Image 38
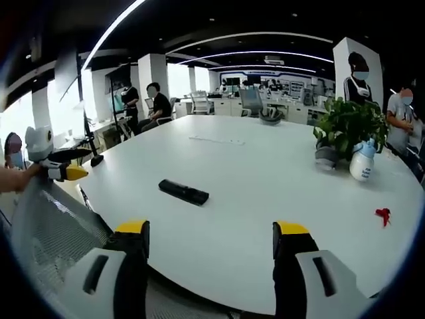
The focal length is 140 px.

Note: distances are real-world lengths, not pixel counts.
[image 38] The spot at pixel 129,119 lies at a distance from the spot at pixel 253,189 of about 9 feet.
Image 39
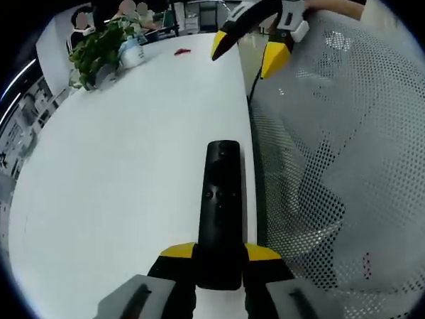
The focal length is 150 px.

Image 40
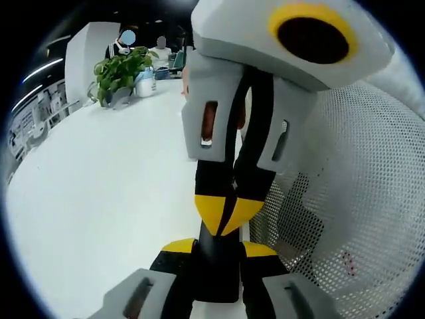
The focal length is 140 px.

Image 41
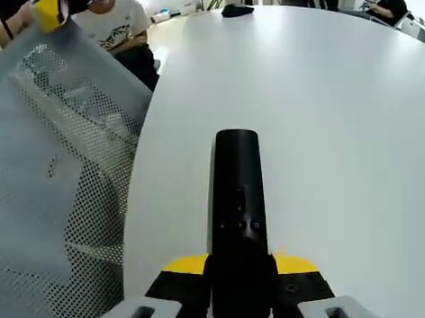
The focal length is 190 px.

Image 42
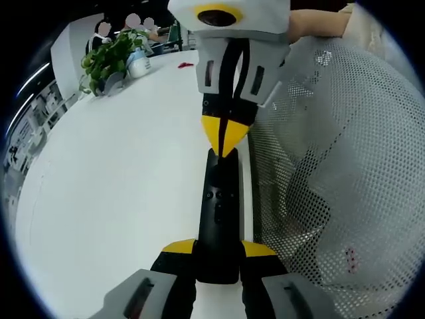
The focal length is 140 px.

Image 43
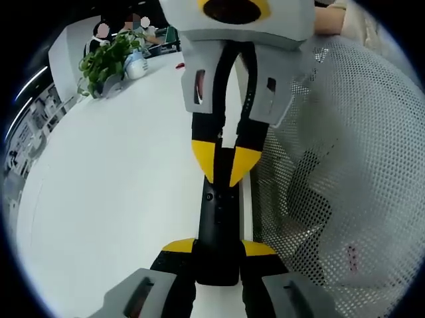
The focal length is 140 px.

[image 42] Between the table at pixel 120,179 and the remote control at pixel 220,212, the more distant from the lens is the table.
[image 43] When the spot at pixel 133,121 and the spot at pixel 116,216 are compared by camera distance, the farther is the spot at pixel 133,121.
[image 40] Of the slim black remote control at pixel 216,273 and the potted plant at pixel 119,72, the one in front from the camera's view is the slim black remote control.
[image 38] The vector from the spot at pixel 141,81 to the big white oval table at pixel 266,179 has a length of 16 feet.
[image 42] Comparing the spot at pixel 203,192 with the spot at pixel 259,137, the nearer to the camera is the spot at pixel 203,192.
